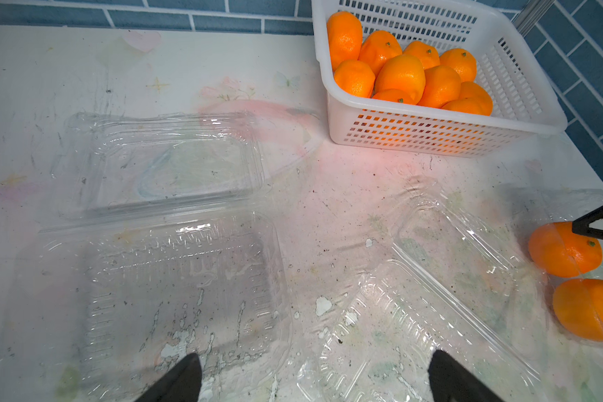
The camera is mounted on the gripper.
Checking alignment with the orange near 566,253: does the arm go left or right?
right
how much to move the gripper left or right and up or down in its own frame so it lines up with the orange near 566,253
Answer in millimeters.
To center the orange near 566,253 on the tool axis, the gripper moves 329 mm to the right and 84 mm down.
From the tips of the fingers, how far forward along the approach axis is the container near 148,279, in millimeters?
132 mm or so.
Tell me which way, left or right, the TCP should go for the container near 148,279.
Left, as far as I can tell.
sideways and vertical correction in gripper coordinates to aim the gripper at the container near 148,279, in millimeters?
The gripper should go 176 mm to the left and 73 mm down.
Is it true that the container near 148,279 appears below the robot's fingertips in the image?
No.
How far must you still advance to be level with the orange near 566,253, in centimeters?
Around 19.2 cm to go.
